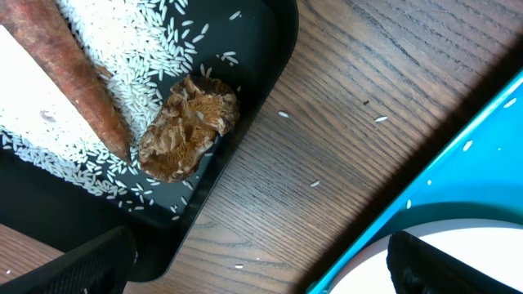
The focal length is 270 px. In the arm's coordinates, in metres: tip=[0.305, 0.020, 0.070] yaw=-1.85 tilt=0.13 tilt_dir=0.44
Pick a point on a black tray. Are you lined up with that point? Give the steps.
Black tray: at (50, 209)
Going straight down, the gripper lands at: (271, 158)
Offset right in the picture ≈ -0.144 m
Offset up in the picture ≈ -0.035 m
Picture right, in the arm's axes = (cos(yaw), sin(yaw)) = (cos(-1.85), sin(-1.85)) = (-0.276, -0.961)
Picture up, in the arm's axes = (-sin(yaw), cos(yaw)) = (0.961, -0.276)
Move = offset right × picture right + offset up × picture up = -0.144 × (-0.276, -0.961) + (-0.035) × (0.961, -0.276) = (0.006, 0.148) m
New position = tip + move = (0.305, 0.020) + (0.006, 0.148) = (0.311, 0.168) m
Distance to move = √(0.006² + 0.148²) = 0.148 m
Lined up (within 0.02 m)? 0.148 ≥ 0.02, so no
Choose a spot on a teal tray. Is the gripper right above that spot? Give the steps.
Teal tray: at (467, 186)
Going straight down, the gripper lands at: (271, 158)
Offset right in the picture ≈ 0.120 m
Offset up in the picture ≈ -0.011 m
Picture right, in the arm's axes = (cos(yaw), sin(yaw)) = (cos(-1.85), sin(-1.85)) = (-0.276, -0.961)
Picture up, in the arm's axes = (-sin(yaw), cos(yaw)) = (0.961, -0.276)
Move = offset right × picture right + offset up × picture up = 0.120 × (-0.276, -0.961) + (-0.011) × (0.961, -0.276) = (-0.044, -0.112) m
New position = tip + move = (0.305, 0.020) + (-0.044, -0.112) = (0.261, -0.092) m
Distance to move = √((-0.044)² + (-0.112)²) = 0.120 m
Lined up (within 0.02 m)? 0.120 ≥ 0.02, so no
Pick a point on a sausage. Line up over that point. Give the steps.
Sausage: at (31, 20)
Going straight down, the gripper lands at: (271, 158)
Offset right in the picture ≈ -0.116 m
Offset up in the picture ≈ 0.077 m
Picture right, in the arm's axes = (cos(yaw), sin(yaw)) = (cos(-1.85), sin(-1.85)) = (-0.276, -0.961)
Picture up, in the arm's axes = (-sin(yaw), cos(yaw)) = (0.961, -0.276)
Move = offset right × picture right + offset up × picture up = -0.116 × (-0.276, -0.961) + 0.077 × (0.961, -0.276) = (0.106, 0.090) m
New position = tip + move = (0.305, 0.020) + (0.106, 0.090) = (0.411, 0.110) m
Distance to move = √(0.106² + 0.090²) = 0.139 m
Already lined up (within 0.02 m)? 0.139 ≥ 0.02, so no
